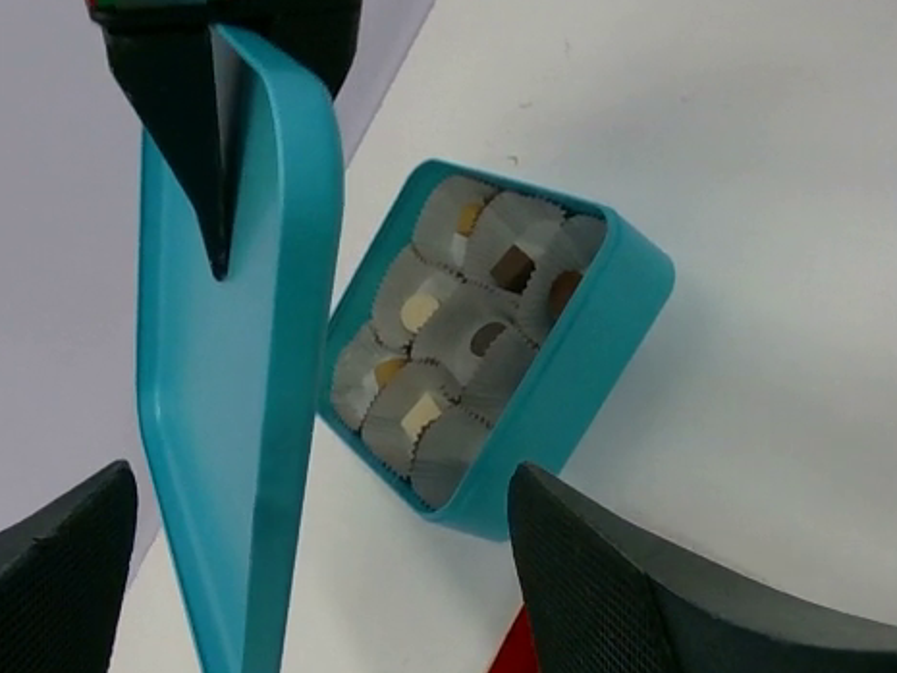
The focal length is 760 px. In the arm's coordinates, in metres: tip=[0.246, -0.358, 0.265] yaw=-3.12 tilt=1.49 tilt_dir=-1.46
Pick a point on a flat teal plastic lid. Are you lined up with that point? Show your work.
Flat teal plastic lid: pixel (232, 432)
Going straight down, the gripper lands at: (808, 671)
Error right in the image: about -0.069 m
Error up in the image: about 0.051 m
Image right, in the arm's axes = (cos(yaw), sin(yaw)) = (cos(-3.12), sin(-3.12)) = (-1.000, -0.022)
Image up, in the arm's axes = (-sin(yaw), cos(yaw)) = (0.022, -1.000)
Move = error right * image right + error up * image up = -0.069 * (-1.000, -0.022) + 0.051 * (0.022, -1.000) = (0.070, -0.049) m
New position = tip + move = (0.246, -0.358) + (0.070, -0.049) = (0.316, -0.407) m
Length of the move = sqrt(0.070^2 + (-0.049)^2) = 0.085 m
Lined up (within 0.02 m)? 0.085 >= 0.02, so no
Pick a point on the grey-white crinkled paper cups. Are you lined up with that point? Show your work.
Grey-white crinkled paper cups: pixel (438, 436)
Going straight down, the gripper lands at: (808, 671)
Error right in the image: about -0.148 m
Error up in the image: about 0.157 m
Image right, in the arm's axes = (cos(yaw), sin(yaw)) = (cos(-3.12), sin(-3.12)) = (-1.000, -0.022)
Image up, in the arm's axes = (-sin(yaw), cos(yaw)) = (0.022, -1.000)
Move = error right * image right + error up * image up = -0.148 * (-1.000, -0.022) + 0.157 * (0.022, -1.000) = (0.151, -0.154) m
New position = tip + move = (0.246, -0.358) + (0.151, -0.154) = (0.397, -0.512) m
Length of the move = sqrt(0.151^2 + (-0.154)^2) = 0.216 m
Lined up (within 0.02 m)? 0.216 >= 0.02, so no
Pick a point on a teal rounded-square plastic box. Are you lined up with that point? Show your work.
Teal rounded-square plastic box: pixel (598, 344)
Going straight down, the gripper lands at: (808, 671)
Error right in the image: about -0.036 m
Error up in the image: about 0.161 m
Image right, in the arm's axes = (cos(yaw), sin(yaw)) = (cos(-3.12), sin(-3.12)) = (-1.000, -0.022)
Image up, in the arm's axes = (-sin(yaw), cos(yaw)) = (0.022, -1.000)
Move = error right * image right + error up * image up = -0.036 * (-1.000, -0.022) + 0.161 * (0.022, -1.000) = (0.040, -0.160) m
New position = tip + move = (0.246, -0.358) + (0.040, -0.160) = (0.286, -0.518) m
Length of the move = sqrt(0.040^2 + (-0.160)^2) = 0.165 m
Lined up (within 0.02 m)? 0.165 >= 0.02, so no
